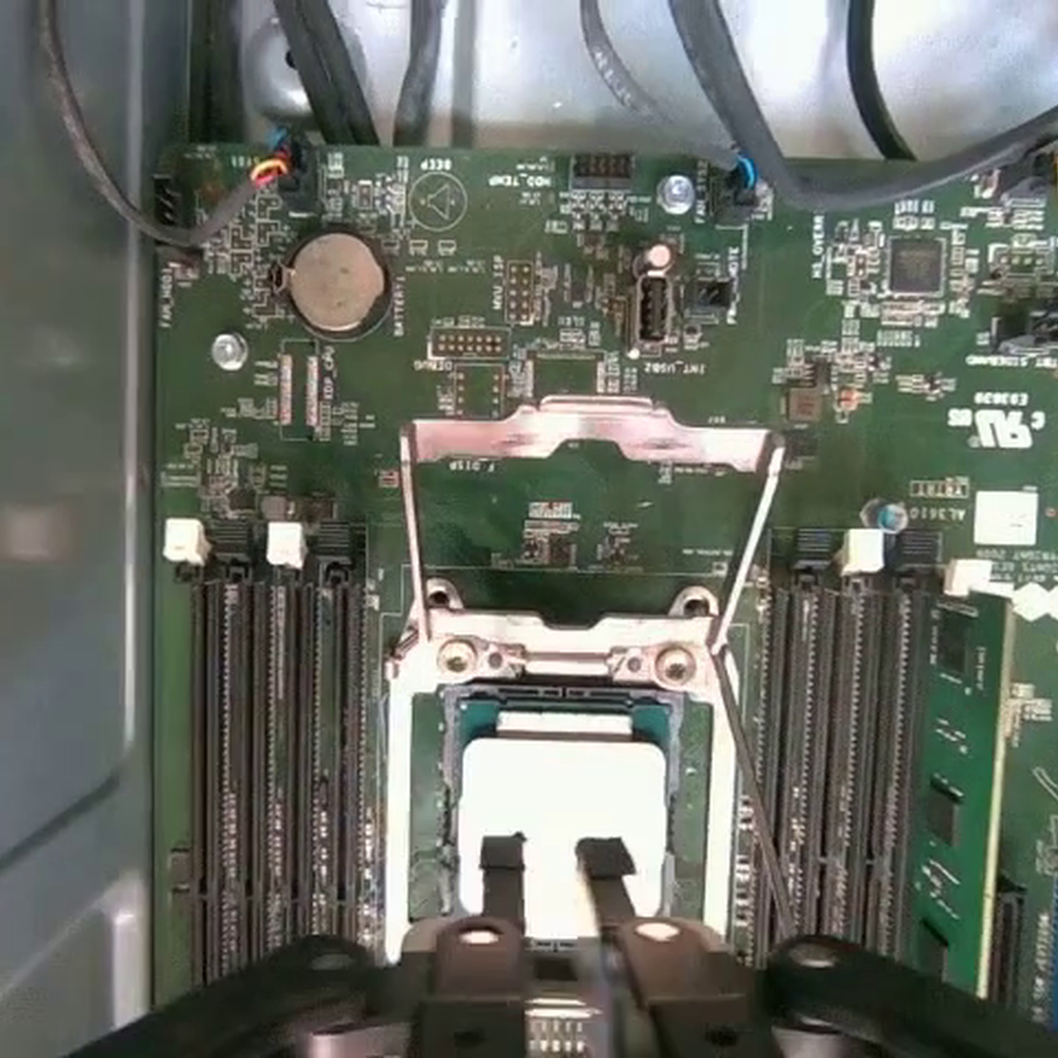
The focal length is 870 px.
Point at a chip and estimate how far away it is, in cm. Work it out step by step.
Location: (915, 258)
Opposite edges: (915, 239), (915, 294)
Size in pixels = 294 - 239 = 55 px
Actual size ≈ 1.2 cm
Depth = focal length · actual size / size in pixels = 870 · 1.2 / 55 = 19.0 cm
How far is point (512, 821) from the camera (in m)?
0.18
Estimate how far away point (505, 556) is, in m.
0.19
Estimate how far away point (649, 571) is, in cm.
19.2
